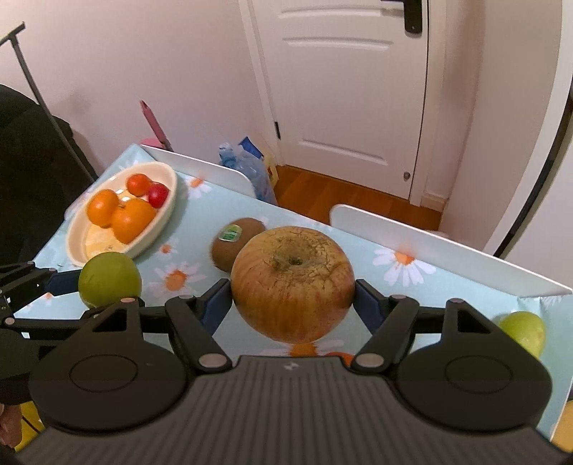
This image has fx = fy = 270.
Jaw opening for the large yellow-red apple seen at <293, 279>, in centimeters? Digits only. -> 6
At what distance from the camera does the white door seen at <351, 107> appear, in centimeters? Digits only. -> 111
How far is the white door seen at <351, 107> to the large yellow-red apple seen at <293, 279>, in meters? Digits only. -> 1.16
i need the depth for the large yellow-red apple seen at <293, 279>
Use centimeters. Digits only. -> 11
